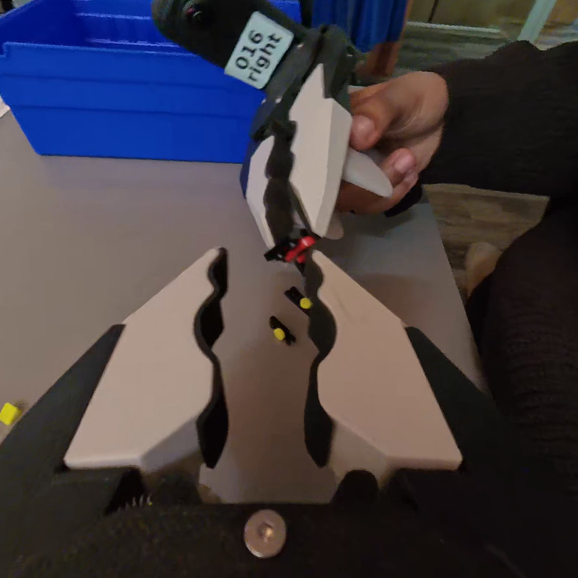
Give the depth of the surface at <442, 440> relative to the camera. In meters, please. The depth is 0.07 meters.
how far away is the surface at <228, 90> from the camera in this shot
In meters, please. It's roughly 0.31 meters from the lens.
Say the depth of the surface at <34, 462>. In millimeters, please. 60 millimeters from the camera.
